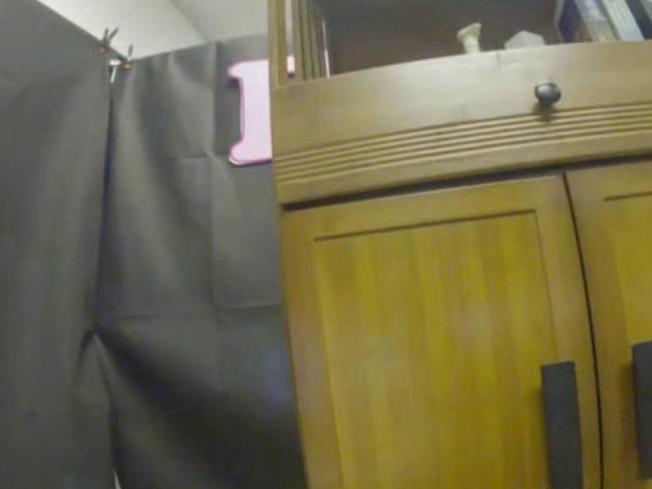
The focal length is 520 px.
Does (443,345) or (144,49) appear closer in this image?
(443,345)

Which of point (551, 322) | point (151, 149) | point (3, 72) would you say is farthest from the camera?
point (151, 149)

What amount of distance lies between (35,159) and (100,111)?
339 mm

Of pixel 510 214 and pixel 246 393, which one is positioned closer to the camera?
pixel 510 214

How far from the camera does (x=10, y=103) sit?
100.2cm

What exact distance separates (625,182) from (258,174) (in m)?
0.883

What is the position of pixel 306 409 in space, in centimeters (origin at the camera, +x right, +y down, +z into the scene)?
(-2.1, 18.3, 47.4)

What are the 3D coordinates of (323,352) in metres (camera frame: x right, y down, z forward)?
(-0.003, 0.118, 0.479)

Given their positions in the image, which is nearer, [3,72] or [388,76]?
[388,76]

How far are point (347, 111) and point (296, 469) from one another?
2.805 ft

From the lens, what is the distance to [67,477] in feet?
2.700

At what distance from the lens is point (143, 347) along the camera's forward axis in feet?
3.599

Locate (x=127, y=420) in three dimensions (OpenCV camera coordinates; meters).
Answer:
(-0.473, 0.461, 1.060)

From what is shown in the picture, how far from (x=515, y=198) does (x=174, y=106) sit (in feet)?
3.632

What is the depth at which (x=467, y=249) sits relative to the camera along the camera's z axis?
463 mm

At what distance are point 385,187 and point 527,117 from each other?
17.2 cm

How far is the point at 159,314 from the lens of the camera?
111.5cm

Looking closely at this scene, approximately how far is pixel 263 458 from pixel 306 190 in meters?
0.781

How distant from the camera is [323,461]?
18.10 inches

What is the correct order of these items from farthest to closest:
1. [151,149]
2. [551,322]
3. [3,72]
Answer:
1. [151,149]
2. [3,72]
3. [551,322]

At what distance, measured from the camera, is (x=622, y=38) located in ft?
1.961

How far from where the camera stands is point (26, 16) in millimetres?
1090

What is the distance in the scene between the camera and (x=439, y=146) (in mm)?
497
